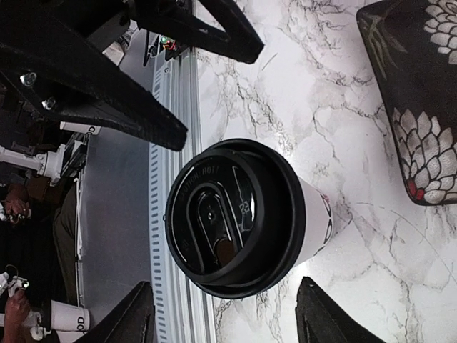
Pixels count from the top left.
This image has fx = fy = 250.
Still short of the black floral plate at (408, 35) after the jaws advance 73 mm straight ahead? Yes
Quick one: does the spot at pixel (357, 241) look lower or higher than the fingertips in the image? Higher
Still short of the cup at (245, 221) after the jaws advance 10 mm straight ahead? Yes
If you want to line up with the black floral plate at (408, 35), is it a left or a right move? right
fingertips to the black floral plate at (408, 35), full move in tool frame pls 169 mm to the right; 129 mm up; 132 mm forward
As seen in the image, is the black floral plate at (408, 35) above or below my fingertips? Above
